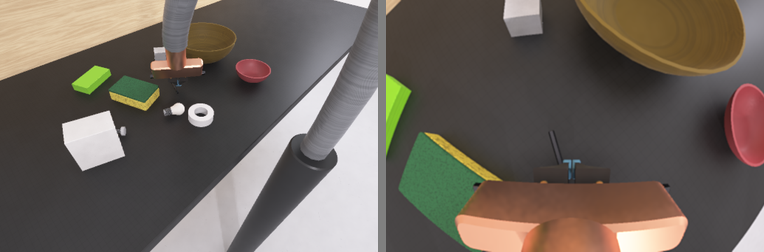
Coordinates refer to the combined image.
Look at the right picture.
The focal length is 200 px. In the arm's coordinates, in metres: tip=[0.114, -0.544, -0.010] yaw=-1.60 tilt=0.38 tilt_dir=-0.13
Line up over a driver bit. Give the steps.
Driver bit: pixel (555, 148)
Where the gripper would land: (571, 163)
Offset right in the picture ≈ -0.013 m
Offset up in the picture ≈ 0.015 m
Picture right, in the arm's axes = (cos(yaw), sin(yaw)) = (cos(-1.60), sin(-1.60)) = (-0.029, -1.000)
Picture up, in the arm's axes = (-sin(yaw), cos(yaw)) = (1.000, -0.029)
Move = offset right × picture right + offset up × picture up = -0.013 × (-0.029, -1.000) + 0.015 × (1.000, -0.029) = (0.015, 0.013) m
New position = tip + move = (0.114, -0.544) + (0.015, 0.013) = (0.129, -0.531) m
Length of the move = √(0.015² + 0.013²) = 0.01985 m
Lined up to begin with (within 0.02 m)? 0.01985 < 0.02, so yes
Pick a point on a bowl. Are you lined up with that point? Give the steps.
Bowl: pixel (671, 32)
Where the gripper would land: (571, 163)
Offset right in the picture ≈ 0.117 m
Offset up in the picture ≈ 0.146 m
Picture right, in the arm's axes = (cos(yaw), sin(yaw)) = (cos(-1.60), sin(-1.60)) = (-0.029, -1.000)
Picture up, in the arm's axes = (-sin(yaw), cos(yaw)) = (1.000, -0.029)
Move = offset right × picture right + offset up × picture up = 0.117 × (-0.029, -1.000) + 0.146 × (1.000, -0.029) = (0.143, -0.121) m
New position = tip + move = (0.114, -0.544) + (0.143, -0.121) = (0.257, -0.665) m
Length of the move = √(0.143² + (-0.121)²) = 0.187 m
Lined up (within 0.02 m)? 0.187 ≥ 0.02, so no
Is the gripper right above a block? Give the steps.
Block: pixel (523, 16)
Where the gripper would land: (571, 163)
Offset right in the picture ≈ -0.046 m
Offset up in the picture ≈ 0.132 m
Picture right, in the arm's axes = (cos(yaw), sin(yaw)) = (cos(-1.60), sin(-1.60)) = (-0.029, -1.000)
Picture up, in the arm's axes = (-sin(yaw), cos(yaw)) = (1.000, -0.029)
Move = offset right × picture right + offset up × picture up = -0.046 × (-0.029, -1.000) + 0.132 × (1.000, -0.029) = (0.133, 0.042) m
New position = tip + move = (0.114, -0.544) + (0.133, 0.042) = (0.247, -0.502) m
Length of the move = √(0.133² + 0.042²) = 0.139 m
Lined up (within 0.02 m)? 0.139 ≥ 0.02, so no
